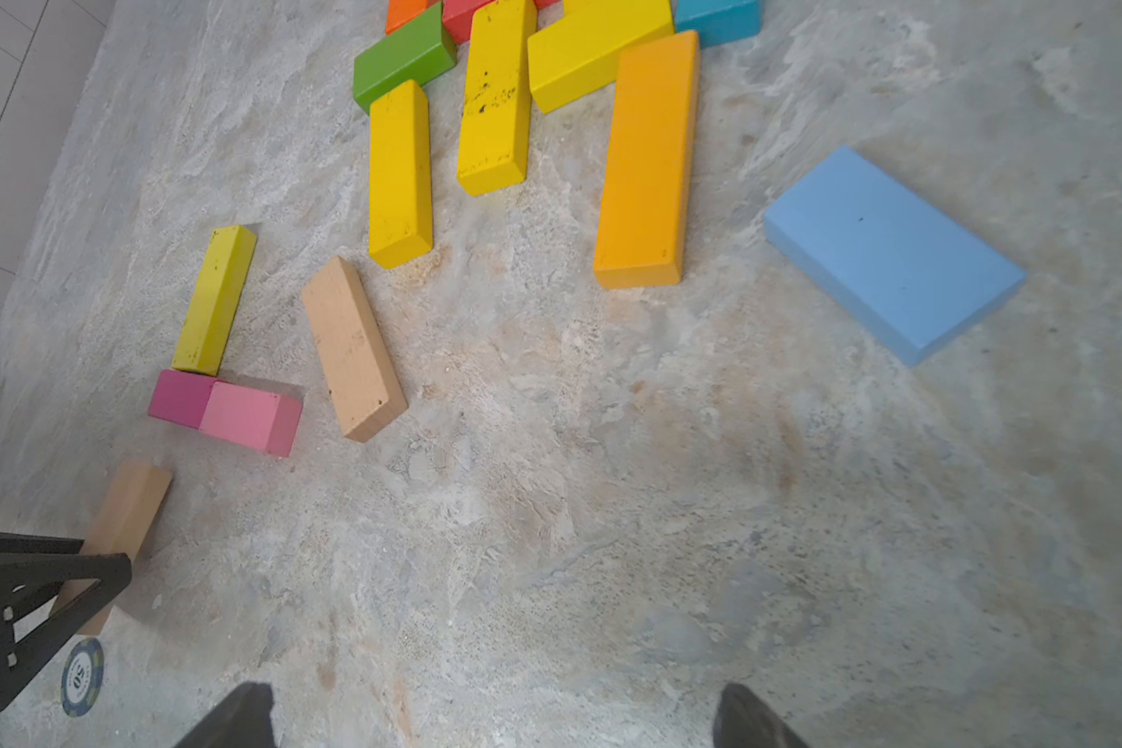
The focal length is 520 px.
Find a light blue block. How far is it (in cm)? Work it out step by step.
Location: (897, 263)
Opposite edges: (806, 175), (972, 325)
Span in the image = √((972 - 806)² + (325 - 175)²) = 224 px
Actual span ≈ 6.1 cm
Distance from the camera = focal length · actual span / span in the image = 520 · 6.1 / 224 = 14.2 cm
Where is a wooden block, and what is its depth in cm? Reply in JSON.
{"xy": [366, 392], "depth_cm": 23.9}
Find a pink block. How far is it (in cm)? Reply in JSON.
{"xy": [253, 419], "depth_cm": 27.4}
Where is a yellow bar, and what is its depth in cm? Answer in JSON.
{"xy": [497, 90], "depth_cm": 24.3}
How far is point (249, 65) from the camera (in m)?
0.41
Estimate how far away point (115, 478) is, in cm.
32.6
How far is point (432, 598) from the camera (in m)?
0.21
